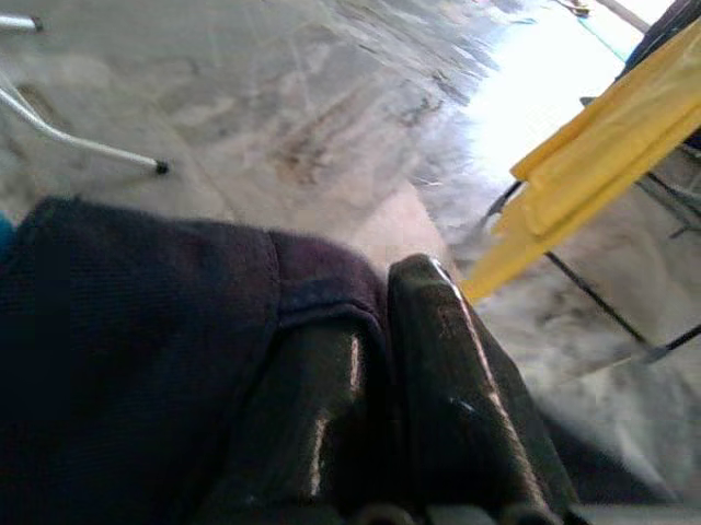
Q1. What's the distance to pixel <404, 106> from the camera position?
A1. approx. 133.0 cm

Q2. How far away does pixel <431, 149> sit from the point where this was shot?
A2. approx. 126.0 cm

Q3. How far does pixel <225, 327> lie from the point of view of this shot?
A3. approx. 6.6 cm

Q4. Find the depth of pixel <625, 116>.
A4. approx. 58.6 cm

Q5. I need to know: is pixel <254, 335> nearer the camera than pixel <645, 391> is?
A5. yes

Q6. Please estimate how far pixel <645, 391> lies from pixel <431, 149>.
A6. approx. 80.0 cm

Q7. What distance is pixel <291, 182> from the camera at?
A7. approx. 103.0 cm

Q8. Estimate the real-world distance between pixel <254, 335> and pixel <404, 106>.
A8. approx. 135.9 cm

